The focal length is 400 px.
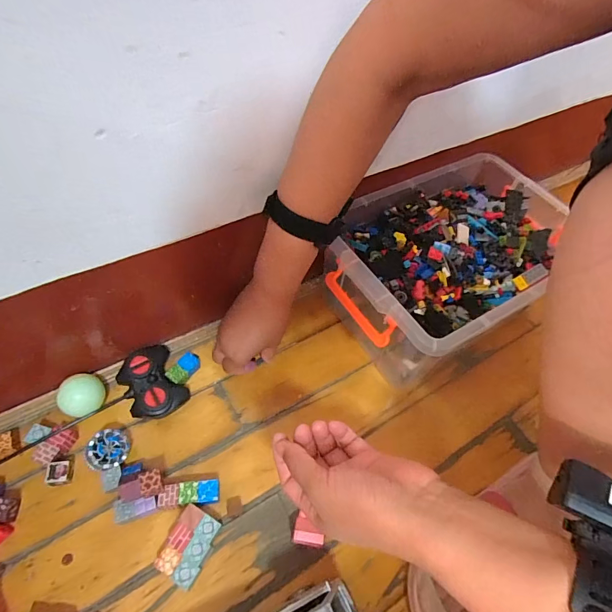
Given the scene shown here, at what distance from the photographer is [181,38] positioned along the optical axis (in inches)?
10.75

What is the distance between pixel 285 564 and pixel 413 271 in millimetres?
348

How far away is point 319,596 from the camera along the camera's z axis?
0.340 m

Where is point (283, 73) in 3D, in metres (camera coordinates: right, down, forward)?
(-0.019, -0.196, 0.334)

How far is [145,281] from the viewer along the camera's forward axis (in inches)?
20.41

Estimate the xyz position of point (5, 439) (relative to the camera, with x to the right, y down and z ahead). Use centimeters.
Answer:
(-33.5, 14.9, 44.3)

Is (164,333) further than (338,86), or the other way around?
(164,333)

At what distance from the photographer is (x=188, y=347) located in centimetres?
53.7

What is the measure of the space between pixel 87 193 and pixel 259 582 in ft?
1.303

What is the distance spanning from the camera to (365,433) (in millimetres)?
495

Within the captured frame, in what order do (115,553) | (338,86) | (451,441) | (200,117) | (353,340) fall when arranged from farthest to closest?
(353,340)
(451,441)
(115,553)
(200,117)
(338,86)

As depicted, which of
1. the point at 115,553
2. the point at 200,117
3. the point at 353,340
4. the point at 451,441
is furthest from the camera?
the point at 353,340

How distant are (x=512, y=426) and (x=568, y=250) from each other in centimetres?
41.1

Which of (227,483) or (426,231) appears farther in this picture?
(426,231)

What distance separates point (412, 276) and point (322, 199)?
180 mm

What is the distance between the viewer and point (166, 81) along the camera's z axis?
289 millimetres

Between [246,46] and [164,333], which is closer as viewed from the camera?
[246,46]

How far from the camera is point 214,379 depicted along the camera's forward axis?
0.521m

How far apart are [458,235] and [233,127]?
0.315m

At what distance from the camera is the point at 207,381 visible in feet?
1.714

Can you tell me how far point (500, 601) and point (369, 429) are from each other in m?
0.297

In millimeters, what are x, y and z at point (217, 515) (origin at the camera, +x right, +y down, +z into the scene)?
(-95, 225, 426)

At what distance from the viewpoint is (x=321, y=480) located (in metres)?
0.267
